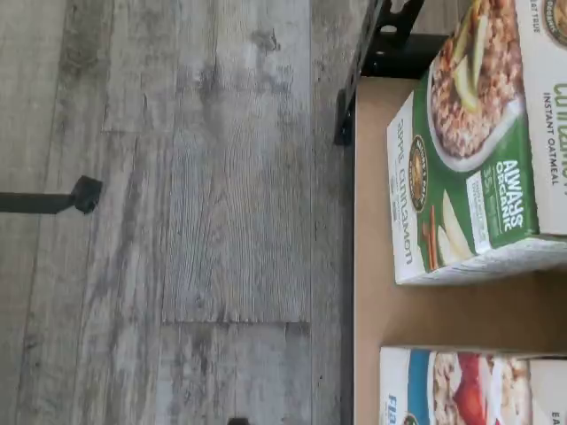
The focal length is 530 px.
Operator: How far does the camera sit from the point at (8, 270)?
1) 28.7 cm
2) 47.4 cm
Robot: 2)
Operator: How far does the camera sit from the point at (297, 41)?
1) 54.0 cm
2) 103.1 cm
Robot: 1)
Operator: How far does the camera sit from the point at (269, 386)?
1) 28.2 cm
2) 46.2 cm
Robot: 2)
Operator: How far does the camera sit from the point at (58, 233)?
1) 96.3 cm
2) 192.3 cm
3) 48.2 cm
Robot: 3)
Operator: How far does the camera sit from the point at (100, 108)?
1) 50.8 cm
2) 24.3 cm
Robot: 1)
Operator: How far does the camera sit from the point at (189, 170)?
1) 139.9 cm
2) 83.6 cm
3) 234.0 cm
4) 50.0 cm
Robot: 4)
